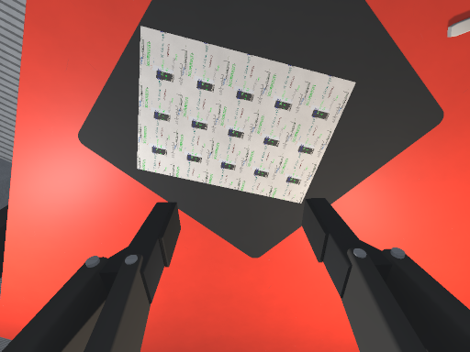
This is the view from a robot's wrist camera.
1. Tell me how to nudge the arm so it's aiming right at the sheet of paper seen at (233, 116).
Left by 2 millimetres, up by 12 millimetres
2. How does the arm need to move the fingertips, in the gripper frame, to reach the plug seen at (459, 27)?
Right by 274 millimetres, up by 122 millimetres, forward by 209 millimetres
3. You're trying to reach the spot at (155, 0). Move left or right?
Left
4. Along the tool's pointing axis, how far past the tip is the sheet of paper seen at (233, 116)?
About 231 millimetres
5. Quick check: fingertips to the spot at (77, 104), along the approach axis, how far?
About 242 millimetres
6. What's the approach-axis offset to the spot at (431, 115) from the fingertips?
About 218 millimetres
